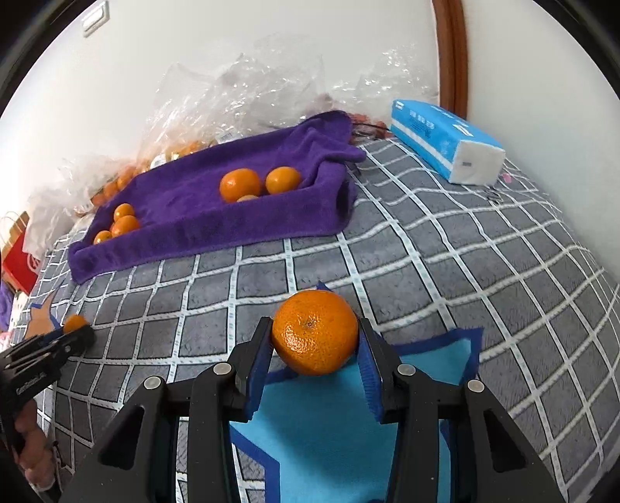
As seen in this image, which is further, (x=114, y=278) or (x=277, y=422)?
(x=114, y=278)

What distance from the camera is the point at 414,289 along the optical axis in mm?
137

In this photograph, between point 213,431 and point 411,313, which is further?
point 411,313

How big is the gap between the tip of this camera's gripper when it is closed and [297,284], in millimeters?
40

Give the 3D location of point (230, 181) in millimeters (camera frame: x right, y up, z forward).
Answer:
(-82, 80, 213)

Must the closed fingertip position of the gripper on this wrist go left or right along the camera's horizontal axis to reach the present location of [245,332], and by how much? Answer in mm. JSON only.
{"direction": "left", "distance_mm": 44}

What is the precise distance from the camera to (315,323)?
10.1cm

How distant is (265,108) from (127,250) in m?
0.290

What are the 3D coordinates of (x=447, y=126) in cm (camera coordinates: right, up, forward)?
(14.3, 14.8, 19.7)

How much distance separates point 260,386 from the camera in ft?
0.266

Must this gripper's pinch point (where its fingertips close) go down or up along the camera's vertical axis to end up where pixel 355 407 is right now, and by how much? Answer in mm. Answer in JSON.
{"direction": "down", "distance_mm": 32}

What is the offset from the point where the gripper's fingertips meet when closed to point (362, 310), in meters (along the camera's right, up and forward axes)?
(0.027, 0.008, 0.009)

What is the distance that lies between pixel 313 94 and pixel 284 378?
1.214 ft

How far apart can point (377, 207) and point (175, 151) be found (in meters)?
0.394

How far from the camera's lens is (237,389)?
69 millimetres

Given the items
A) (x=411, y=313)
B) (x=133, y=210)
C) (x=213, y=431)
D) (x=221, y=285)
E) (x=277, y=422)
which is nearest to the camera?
(x=213, y=431)

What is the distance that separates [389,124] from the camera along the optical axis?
359 millimetres

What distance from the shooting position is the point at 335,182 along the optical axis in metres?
0.184

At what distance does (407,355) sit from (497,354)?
0.056 m

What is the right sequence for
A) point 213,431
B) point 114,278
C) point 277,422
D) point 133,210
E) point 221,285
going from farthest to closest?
point 133,210 > point 114,278 > point 221,285 > point 277,422 > point 213,431

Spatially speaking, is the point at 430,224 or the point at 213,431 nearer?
the point at 213,431

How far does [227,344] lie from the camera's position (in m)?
0.135

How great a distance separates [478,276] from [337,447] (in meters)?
0.138

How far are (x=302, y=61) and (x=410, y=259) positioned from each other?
1.093 feet

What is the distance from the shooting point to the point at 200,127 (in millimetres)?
365

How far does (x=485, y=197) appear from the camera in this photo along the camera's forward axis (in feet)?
0.639

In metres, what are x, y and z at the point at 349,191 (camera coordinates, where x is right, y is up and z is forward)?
(0.030, 0.063, 0.200)
